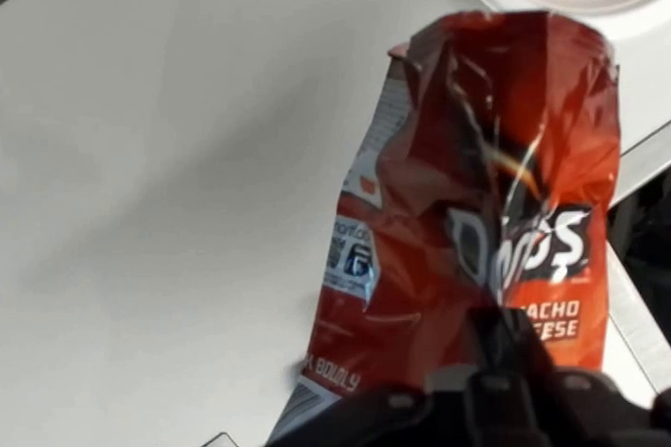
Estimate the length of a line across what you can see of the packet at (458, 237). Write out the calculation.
Physical size ≈ 7.2 cm
Opposite edges: (338, 204), (605, 279)
Size in the image = √((605 - 338)² + (279 - 204)²) = 277 px
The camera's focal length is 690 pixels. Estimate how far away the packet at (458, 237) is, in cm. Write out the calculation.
Depth = focal length · physical size / size in the image = 690 · 7.2 / 277 = 17.9 cm
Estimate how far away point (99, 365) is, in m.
0.312
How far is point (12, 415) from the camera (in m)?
0.311
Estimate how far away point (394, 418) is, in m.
0.115
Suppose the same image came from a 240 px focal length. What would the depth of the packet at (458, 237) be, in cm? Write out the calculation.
Depth = focal length · physical size / size in the image = 240 · 7.2 / 277 = 6.2 cm
